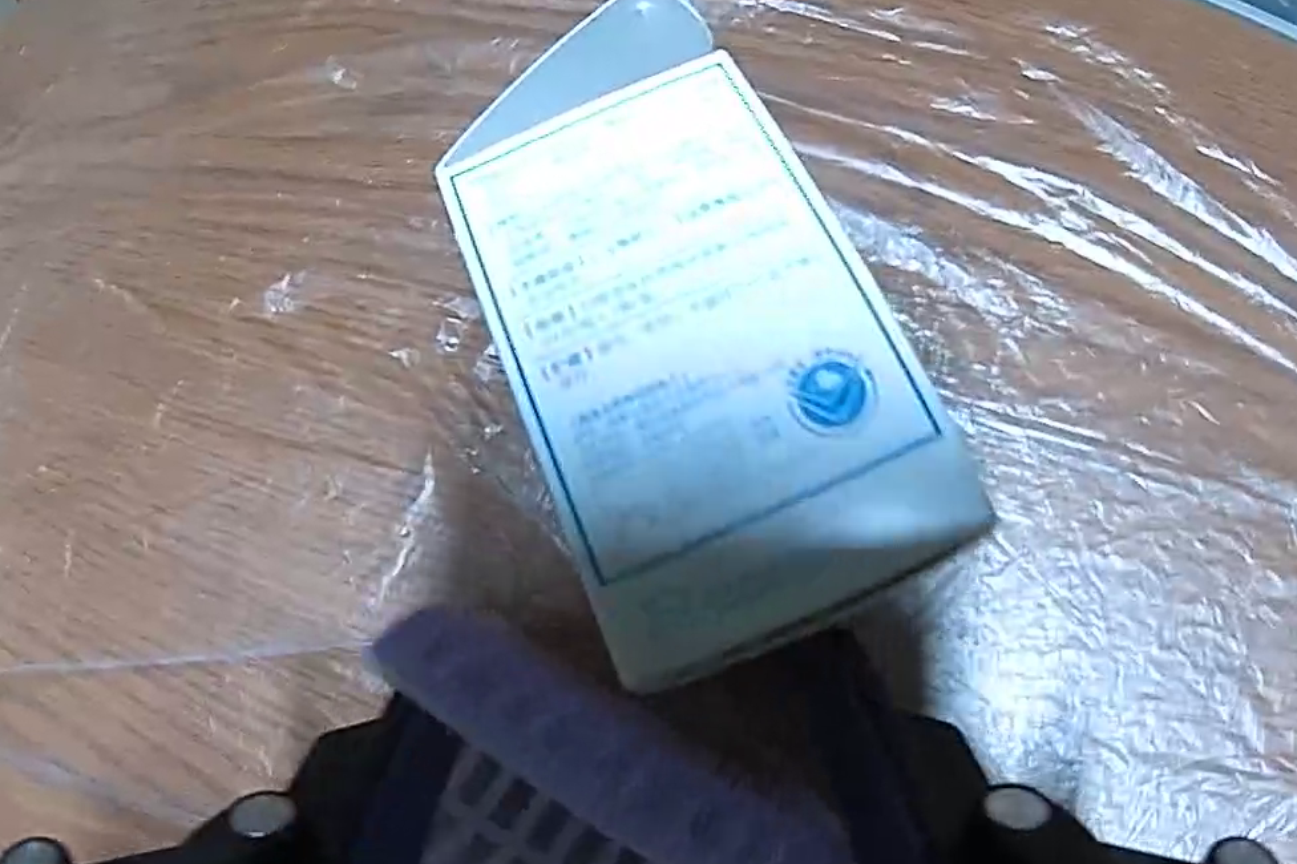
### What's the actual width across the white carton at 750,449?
5.0 centimeters

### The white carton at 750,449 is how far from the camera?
10.2 centimeters

